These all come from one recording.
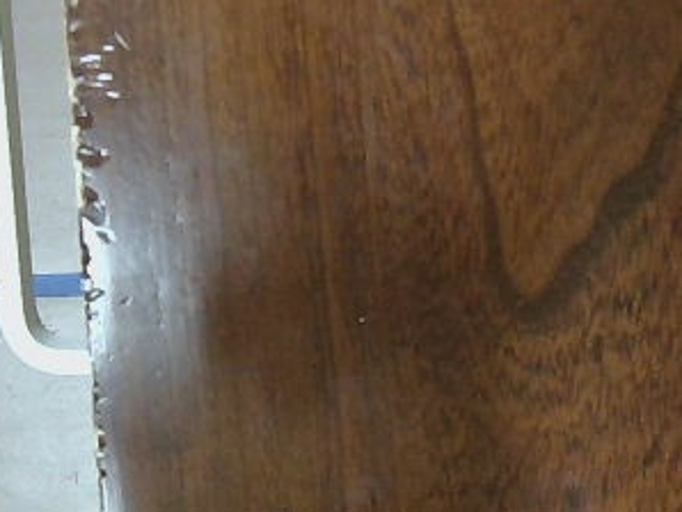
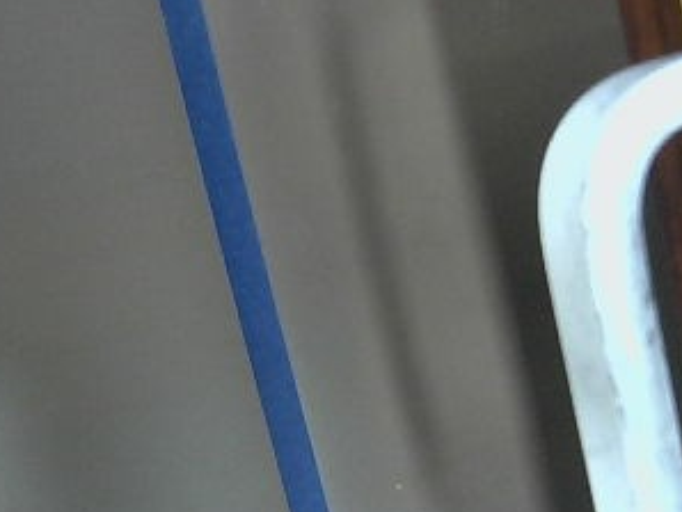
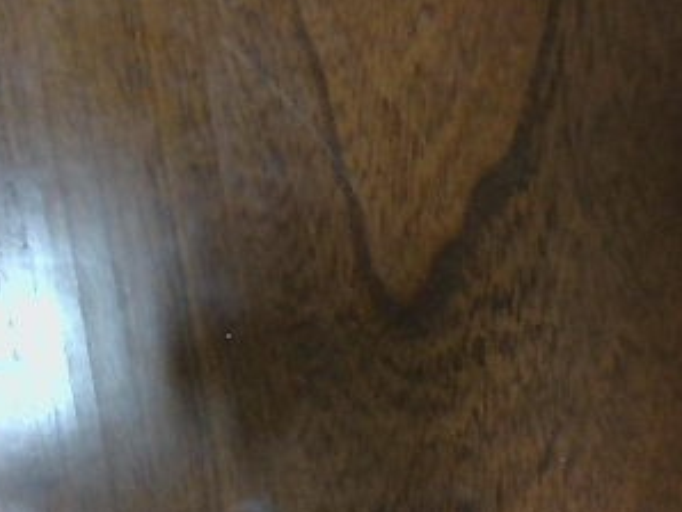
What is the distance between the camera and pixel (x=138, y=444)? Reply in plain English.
The depth is 8.8 inches.
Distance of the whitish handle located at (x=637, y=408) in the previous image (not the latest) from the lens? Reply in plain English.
It's roughly 5.5 inches from the lens.
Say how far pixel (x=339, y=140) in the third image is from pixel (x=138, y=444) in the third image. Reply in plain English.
It's about 3.0 inches.
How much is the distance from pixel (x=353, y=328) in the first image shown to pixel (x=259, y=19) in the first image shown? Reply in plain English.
Approximately 2.7 inches.
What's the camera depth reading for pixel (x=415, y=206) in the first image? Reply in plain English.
Maybe 9.1 inches.
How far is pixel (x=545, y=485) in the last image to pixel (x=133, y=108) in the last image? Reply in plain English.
4.7 inches
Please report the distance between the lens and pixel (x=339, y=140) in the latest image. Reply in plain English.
It's about 8.6 inches away.
